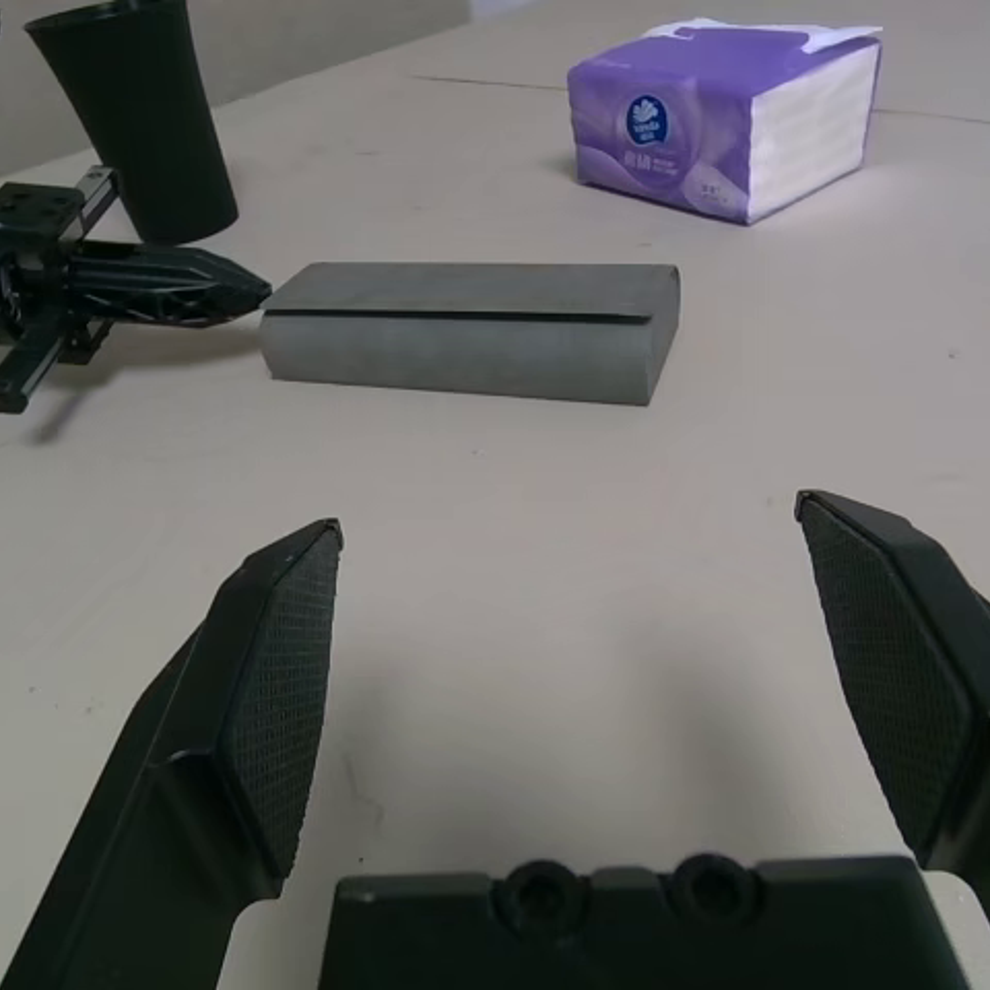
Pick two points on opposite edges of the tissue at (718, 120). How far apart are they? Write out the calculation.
Actual span ≈ 14.9 cm
Edge pixels: (572, 113), (867, 128)
Span in pixels = √((867 − 572)² + (128 − 113)²) = 295 px
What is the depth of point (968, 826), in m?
0.08
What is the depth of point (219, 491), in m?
0.27
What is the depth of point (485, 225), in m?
0.43
